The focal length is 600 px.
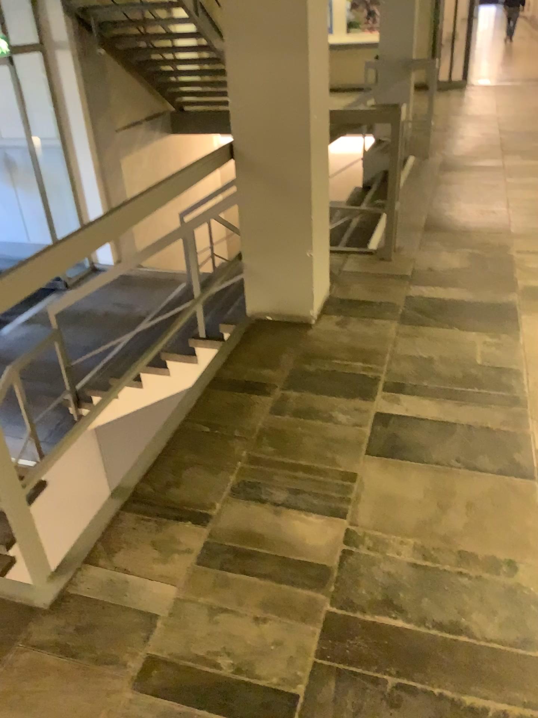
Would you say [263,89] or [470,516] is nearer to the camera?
[470,516]

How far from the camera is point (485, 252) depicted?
3850 millimetres

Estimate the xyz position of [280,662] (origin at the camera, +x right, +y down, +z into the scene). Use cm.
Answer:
(3, 79, 151)

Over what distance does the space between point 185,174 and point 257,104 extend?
56 centimetres

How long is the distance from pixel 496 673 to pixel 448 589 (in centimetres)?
25

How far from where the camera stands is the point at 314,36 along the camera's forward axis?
2.51m

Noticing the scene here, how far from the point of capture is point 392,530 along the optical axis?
1.86m

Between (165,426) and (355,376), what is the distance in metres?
0.87

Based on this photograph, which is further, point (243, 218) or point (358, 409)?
point (243, 218)

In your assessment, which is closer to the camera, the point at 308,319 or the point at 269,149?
the point at 269,149

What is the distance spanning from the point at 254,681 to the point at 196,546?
1.58 feet

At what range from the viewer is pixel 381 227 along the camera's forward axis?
437 cm

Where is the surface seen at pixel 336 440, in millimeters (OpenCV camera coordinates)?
(261, 339, 2268)

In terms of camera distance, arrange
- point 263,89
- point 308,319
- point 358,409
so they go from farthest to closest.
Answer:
1. point 308,319
2. point 263,89
3. point 358,409

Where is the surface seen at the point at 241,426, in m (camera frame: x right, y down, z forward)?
(-0.11, 0.30, 2.37)

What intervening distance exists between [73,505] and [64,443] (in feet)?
0.85

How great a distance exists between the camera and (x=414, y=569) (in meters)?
1.73

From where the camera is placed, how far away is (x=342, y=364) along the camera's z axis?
2.75m

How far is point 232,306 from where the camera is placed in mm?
4645

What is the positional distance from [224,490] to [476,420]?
1.03 metres

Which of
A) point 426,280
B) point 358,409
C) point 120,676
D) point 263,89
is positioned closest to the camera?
point 120,676

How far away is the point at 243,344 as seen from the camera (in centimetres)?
295

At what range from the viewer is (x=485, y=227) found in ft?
14.0
